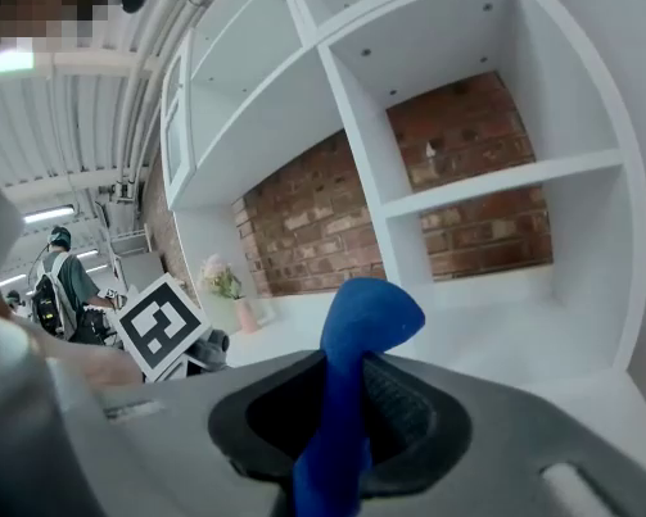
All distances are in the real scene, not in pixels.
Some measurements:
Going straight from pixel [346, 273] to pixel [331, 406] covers 21.0 inches.
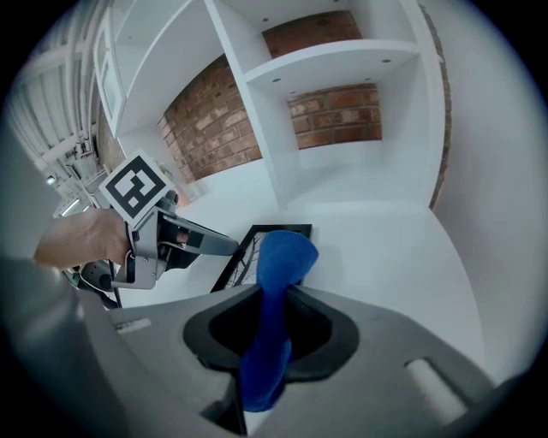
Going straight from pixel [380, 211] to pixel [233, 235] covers 11.1 inches.
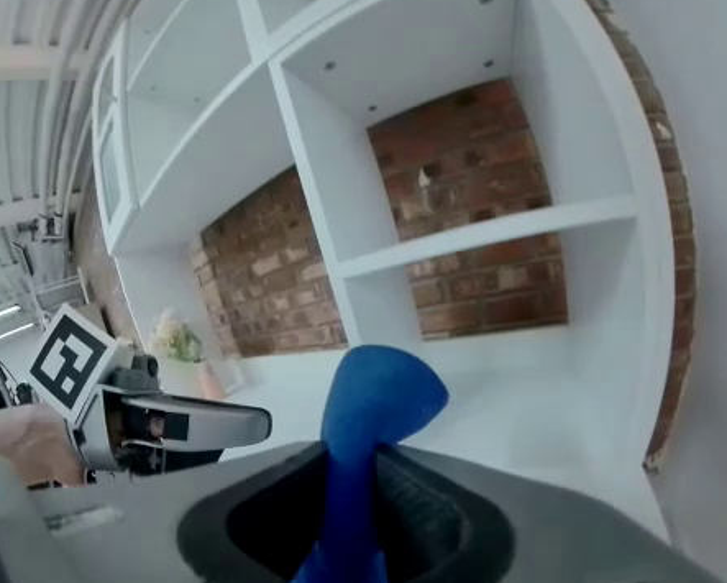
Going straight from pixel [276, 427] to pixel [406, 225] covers 19.2 inches.
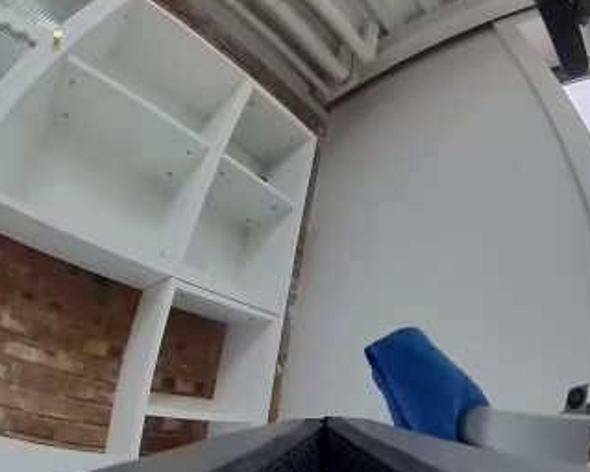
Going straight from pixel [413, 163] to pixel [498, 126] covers 13.8 inches.
